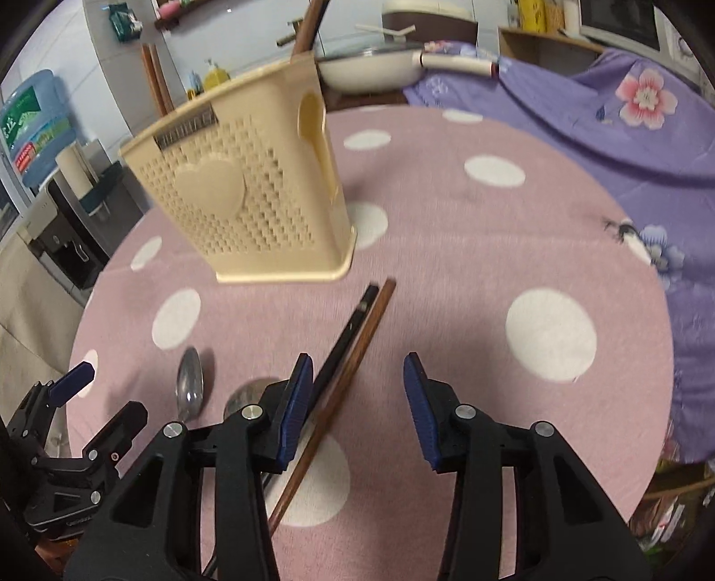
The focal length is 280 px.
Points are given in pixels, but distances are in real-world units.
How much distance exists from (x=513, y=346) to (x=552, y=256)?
3.66 inches

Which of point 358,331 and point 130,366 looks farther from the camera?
point 130,366

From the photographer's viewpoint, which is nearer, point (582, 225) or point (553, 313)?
point (553, 313)

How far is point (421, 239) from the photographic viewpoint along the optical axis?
0.726ft

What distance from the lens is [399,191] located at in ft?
0.882

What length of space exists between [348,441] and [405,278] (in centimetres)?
12.0

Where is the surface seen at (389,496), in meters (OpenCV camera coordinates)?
(0.018, 0.111, 0.115)

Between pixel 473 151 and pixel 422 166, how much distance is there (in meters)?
0.079

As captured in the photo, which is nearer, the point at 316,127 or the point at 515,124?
the point at 316,127

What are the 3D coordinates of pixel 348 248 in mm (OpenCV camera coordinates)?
(-7, -33, 223)

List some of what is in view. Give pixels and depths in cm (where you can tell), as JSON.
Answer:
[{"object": "chopsticks", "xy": [353, 353], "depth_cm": 16.7}, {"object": "water dispenser", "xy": [40, 129]}]

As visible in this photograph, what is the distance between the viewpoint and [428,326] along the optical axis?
173mm

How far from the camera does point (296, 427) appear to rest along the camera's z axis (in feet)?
0.268

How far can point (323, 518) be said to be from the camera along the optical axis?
11.2 centimetres

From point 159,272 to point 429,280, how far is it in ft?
1.040

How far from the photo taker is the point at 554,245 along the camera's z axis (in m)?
0.188

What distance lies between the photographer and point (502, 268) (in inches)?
7.34

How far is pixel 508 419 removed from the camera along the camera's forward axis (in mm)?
125
